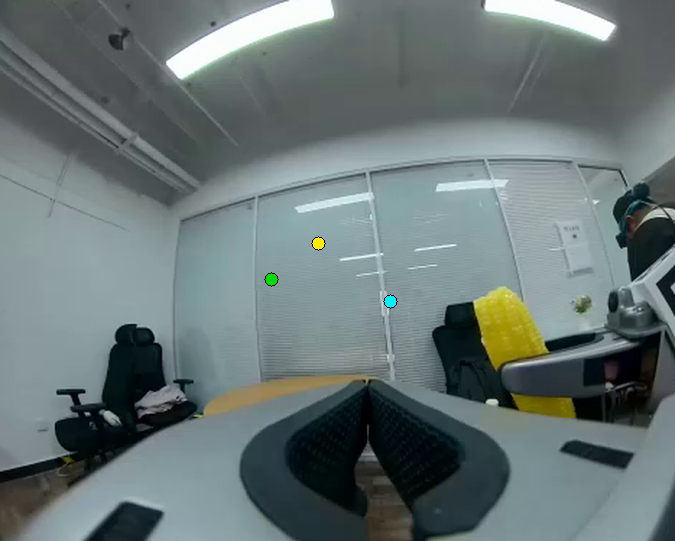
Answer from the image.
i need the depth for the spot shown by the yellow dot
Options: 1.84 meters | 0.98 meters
1.84 meters
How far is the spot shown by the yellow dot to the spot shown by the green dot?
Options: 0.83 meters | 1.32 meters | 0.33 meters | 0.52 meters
0.52 meters
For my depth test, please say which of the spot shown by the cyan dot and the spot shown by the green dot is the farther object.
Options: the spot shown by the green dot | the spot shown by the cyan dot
the spot shown by the green dot
